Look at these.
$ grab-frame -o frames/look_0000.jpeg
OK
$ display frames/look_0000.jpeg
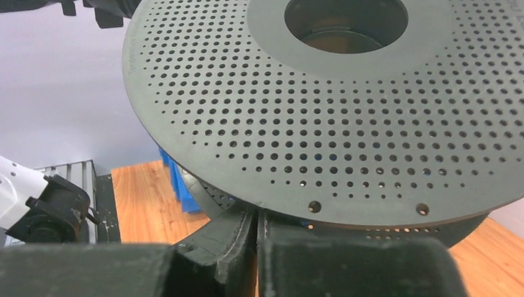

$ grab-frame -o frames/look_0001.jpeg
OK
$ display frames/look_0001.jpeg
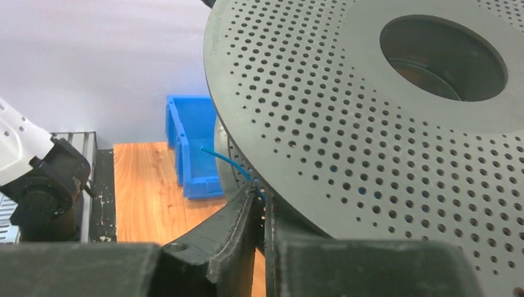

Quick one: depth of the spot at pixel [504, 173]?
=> 94 millimetres.
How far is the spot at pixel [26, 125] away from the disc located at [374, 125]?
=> 406 millimetres.
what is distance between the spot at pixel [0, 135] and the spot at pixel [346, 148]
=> 391 millimetres.
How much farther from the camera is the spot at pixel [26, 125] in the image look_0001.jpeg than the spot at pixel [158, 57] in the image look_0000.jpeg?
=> 231 millimetres.
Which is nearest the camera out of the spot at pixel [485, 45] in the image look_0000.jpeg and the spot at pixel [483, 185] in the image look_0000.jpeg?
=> The spot at pixel [483, 185] in the image look_0000.jpeg.
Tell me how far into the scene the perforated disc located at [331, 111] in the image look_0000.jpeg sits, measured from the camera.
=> 113 millimetres.
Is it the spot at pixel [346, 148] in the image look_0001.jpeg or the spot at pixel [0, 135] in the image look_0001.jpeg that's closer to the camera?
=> The spot at pixel [346, 148] in the image look_0001.jpeg.
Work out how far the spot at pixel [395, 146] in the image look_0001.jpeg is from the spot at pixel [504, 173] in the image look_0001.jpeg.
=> 36 millimetres.
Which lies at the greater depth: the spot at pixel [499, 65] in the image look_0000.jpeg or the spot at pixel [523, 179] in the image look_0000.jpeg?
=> The spot at pixel [499, 65] in the image look_0000.jpeg.
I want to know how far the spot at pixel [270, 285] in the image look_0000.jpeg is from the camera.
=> 30 millimetres.
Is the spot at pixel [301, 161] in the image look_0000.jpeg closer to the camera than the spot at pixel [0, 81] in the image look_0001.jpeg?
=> Yes.
